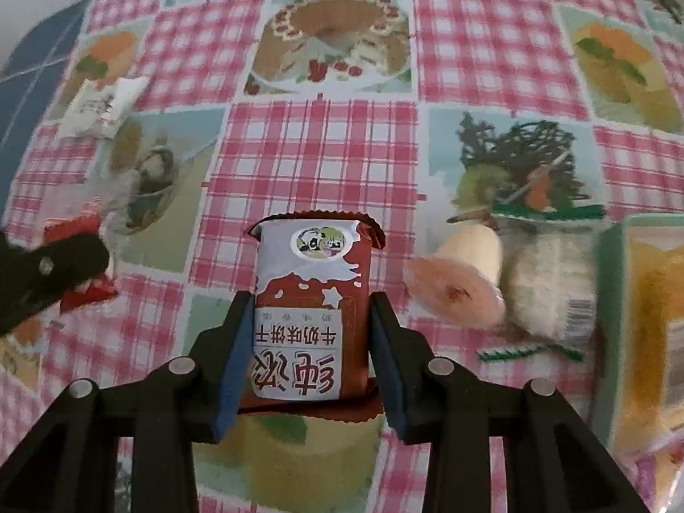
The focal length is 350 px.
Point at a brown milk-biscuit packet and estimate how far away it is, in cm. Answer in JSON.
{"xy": [312, 314], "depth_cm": 9.8}
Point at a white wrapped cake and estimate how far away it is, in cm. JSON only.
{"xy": [550, 291], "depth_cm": 12.8}
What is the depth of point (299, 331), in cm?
9.6
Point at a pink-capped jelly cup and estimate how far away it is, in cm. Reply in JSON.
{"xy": [462, 277], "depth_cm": 12.7}
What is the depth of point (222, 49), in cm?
25.7
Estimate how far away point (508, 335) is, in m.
0.143
